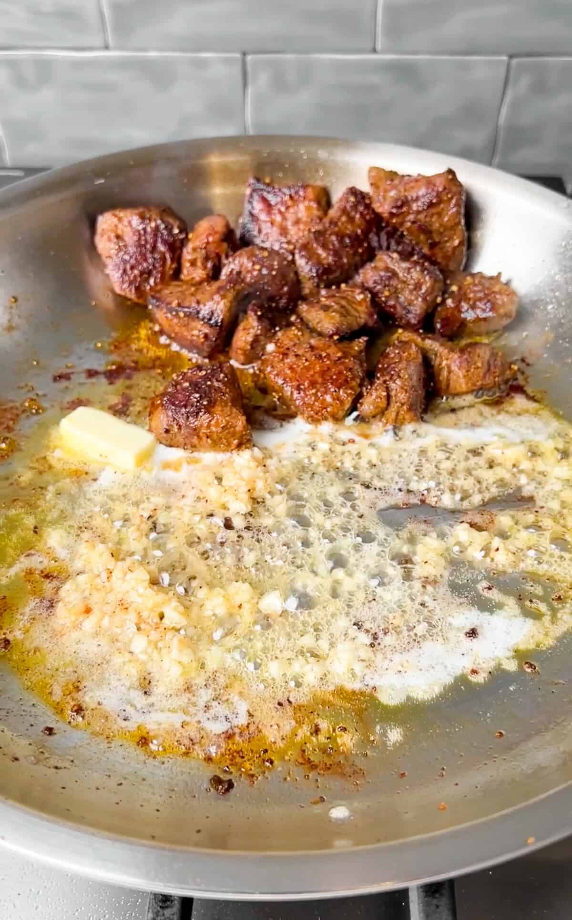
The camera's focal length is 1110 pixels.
How far off is the pat of butter at [106, 438] from the spot at [163, 221]?

About 10.5 cm

Answer this for the image: the spot at [163, 221] closer to the camera than the spot at [355, 611]?

No

Distance of the pat of butter from the lens?

About 39.2 cm

